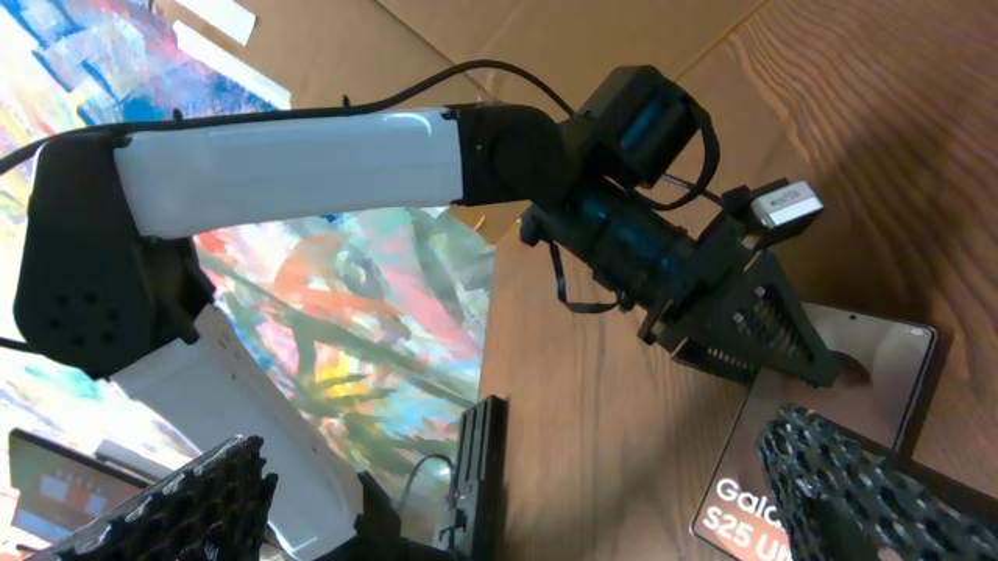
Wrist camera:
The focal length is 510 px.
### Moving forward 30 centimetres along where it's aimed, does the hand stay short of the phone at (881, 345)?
no

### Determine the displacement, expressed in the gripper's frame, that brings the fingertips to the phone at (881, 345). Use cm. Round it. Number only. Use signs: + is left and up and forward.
-22, -8, 17

